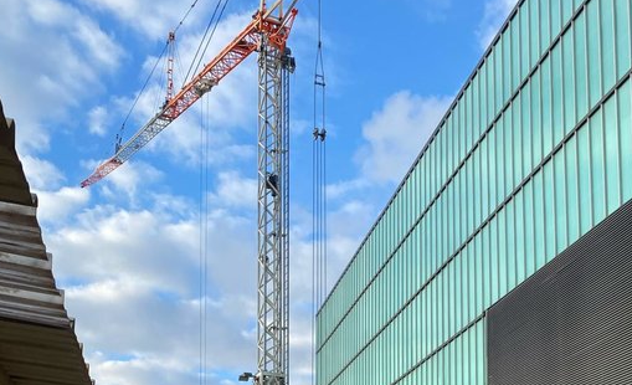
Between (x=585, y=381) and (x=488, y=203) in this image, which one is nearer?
(x=585, y=381)

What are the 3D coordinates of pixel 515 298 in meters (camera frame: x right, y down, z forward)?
(5.48, 2.91, 27.75)

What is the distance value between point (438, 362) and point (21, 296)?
31.3 metres

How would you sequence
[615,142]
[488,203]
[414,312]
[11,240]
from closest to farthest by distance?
[11,240] → [615,142] → [488,203] → [414,312]

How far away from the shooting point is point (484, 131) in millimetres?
31293

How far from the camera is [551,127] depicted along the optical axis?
2557 cm

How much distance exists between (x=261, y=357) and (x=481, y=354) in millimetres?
37657

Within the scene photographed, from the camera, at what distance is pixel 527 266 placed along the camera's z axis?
27.3 m

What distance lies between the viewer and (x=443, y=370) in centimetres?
3533

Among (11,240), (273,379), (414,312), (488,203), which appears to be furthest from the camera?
(273,379)

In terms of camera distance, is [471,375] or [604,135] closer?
[604,135]

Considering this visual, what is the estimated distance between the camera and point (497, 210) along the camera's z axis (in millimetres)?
29934

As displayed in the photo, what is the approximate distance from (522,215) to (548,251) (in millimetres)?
2288

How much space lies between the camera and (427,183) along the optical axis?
3821 centimetres

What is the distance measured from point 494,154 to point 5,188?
2671 centimetres

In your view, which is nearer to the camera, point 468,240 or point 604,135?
point 604,135

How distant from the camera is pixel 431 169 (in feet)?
124

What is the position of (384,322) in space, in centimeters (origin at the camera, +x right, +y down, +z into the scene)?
(305, 580, 4508)

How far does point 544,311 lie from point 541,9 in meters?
7.91

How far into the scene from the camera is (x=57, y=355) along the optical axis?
749 centimetres

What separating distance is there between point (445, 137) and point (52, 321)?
30294mm

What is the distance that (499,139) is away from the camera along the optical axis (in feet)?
97.5

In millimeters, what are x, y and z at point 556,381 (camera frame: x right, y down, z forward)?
(5812, 4571, 24438)
